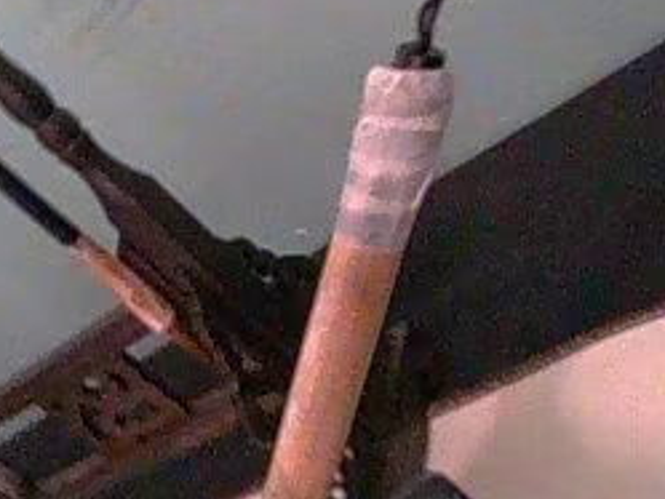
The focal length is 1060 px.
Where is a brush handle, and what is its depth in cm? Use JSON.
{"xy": [404, 110], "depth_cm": 17.4}
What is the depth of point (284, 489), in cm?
21.0
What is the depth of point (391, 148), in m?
0.176
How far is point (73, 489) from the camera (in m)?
0.399
